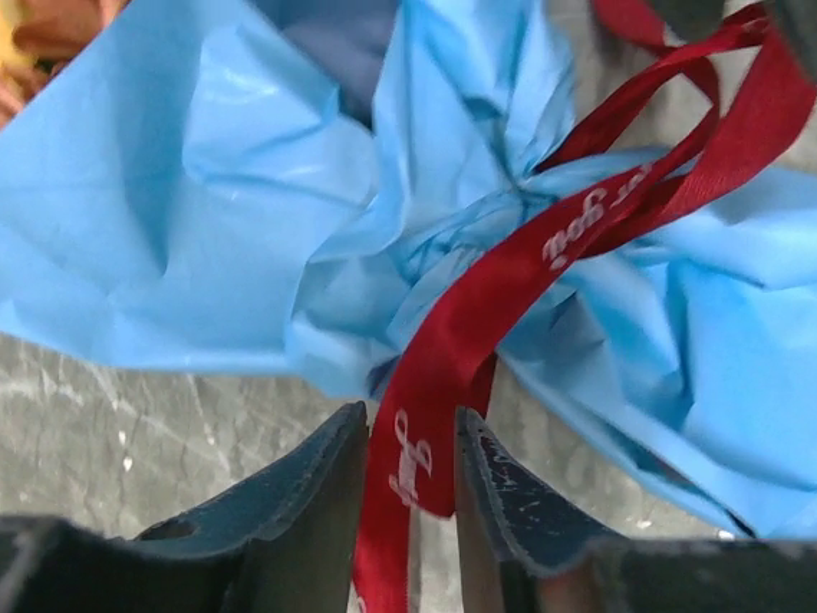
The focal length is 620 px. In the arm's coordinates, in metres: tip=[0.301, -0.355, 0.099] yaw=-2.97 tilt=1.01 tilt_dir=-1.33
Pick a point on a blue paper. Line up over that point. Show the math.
Blue paper: pixel (188, 227)
Where the gripper would land: (423, 420)
Error right in the picture ≈ -0.082 m
Error up in the picture ≈ 0.064 m
Picture right, in the arm's axes = (cos(yaw), sin(yaw)) = (cos(-2.97), sin(-2.97)) = (-0.985, -0.171)
Picture up, in the arm's axes = (-sin(yaw), cos(yaw)) = (0.171, -0.985)
Move = error right × picture right + error up × picture up = -0.082 × (-0.985, -0.171) + 0.064 × (0.171, -0.985) = (0.092, -0.049) m
New position = tip + move = (0.301, -0.355) + (0.092, -0.049) = (0.393, -0.404) m
Distance to move = √(0.092² + (-0.049)²) = 0.104 m
Lined up to begin with (within 0.02 m)? 0.104 ≥ 0.02, so no
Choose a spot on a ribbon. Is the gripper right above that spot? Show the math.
Ribbon: pixel (738, 141)
Where the gripper would land: (423, 420)
Error right in the picture ≈ 0.083 m
Error up in the picture ≈ 0.072 m
Picture right, in the arm's axes = (cos(yaw), sin(yaw)) = (cos(-2.97), sin(-2.97)) = (-0.985, -0.171)
Picture up, in the arm's axes = (-sin(yaw), cos(yaw)) = (0.171, -0.985)
Move = error right × picture right + error up × picture up = 0.083 × (-0.985, -0.171) + 0.072 × (0.171, -0.985) = (-0.069, -0.085) m
New position = tip + move = (0.301, -0.355) + (-0.069, -0.085) = (0.232, -0.440) m
Distance to move = √((-0.069)² + (-0.085)²) = 0.109 m
Lined up (within 0.02 m)? 0.109 ≥ 0.02, so no
